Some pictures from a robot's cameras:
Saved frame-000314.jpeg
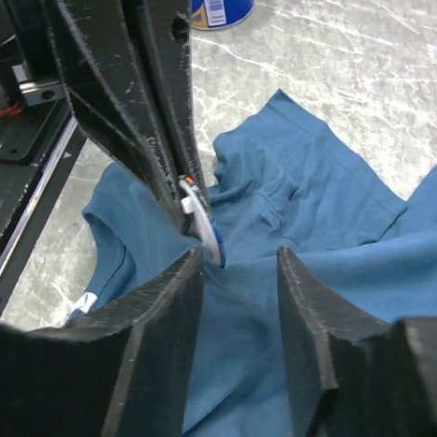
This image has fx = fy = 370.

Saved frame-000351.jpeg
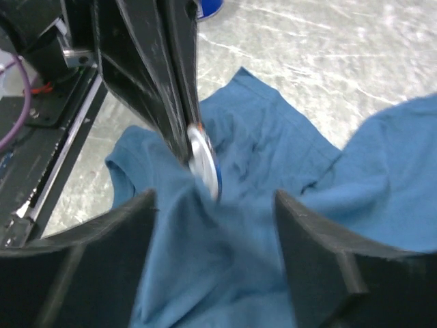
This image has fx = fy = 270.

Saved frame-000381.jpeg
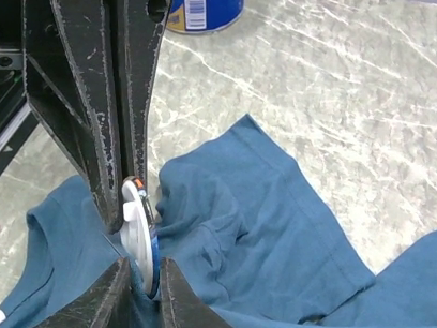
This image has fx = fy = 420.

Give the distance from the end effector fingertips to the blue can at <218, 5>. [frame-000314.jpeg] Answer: From the end effector fingertips to the blue can at <218, 5> it is 388mm.
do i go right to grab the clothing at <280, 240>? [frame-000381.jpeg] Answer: Yep
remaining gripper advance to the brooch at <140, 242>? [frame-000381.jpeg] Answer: The along-axis distance from the fingertips to the brooch at <140, 242> works out to 6mm.
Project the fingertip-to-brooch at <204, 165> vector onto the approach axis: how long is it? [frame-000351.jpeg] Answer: In the gripper's forward direction, the gap from the tips to the brooch at <204, 165> measures 11mm.
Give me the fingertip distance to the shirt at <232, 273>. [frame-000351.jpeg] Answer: Measured from the fingertips, the shirt at <232, 273> is 134mm away.
